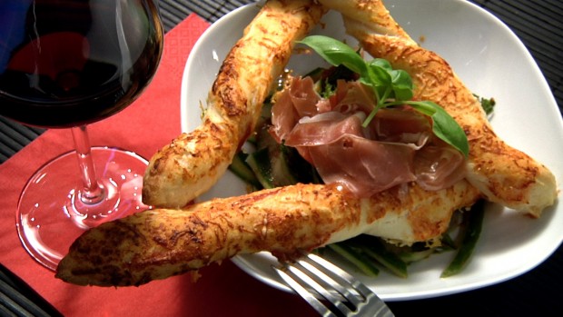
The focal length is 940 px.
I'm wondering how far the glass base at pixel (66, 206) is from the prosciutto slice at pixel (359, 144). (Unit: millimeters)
154
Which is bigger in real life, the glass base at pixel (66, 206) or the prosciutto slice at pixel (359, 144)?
prosciutto slice
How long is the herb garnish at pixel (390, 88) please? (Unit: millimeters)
88
